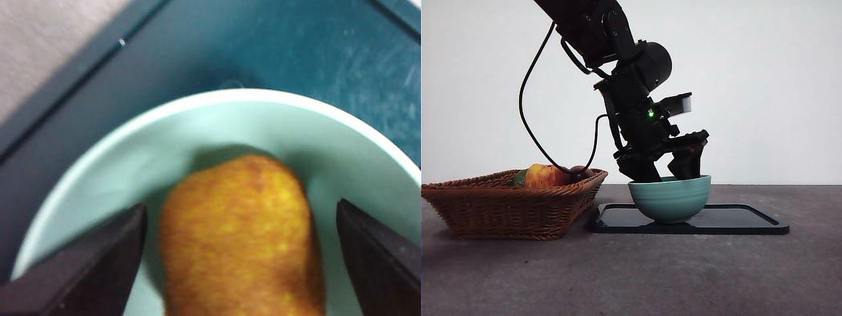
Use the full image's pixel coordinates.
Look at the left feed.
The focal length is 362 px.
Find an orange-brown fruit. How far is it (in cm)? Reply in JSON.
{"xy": [237, 239], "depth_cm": 10.7}
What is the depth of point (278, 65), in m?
0.171
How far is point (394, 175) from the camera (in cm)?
11.0
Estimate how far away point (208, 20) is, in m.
0.172
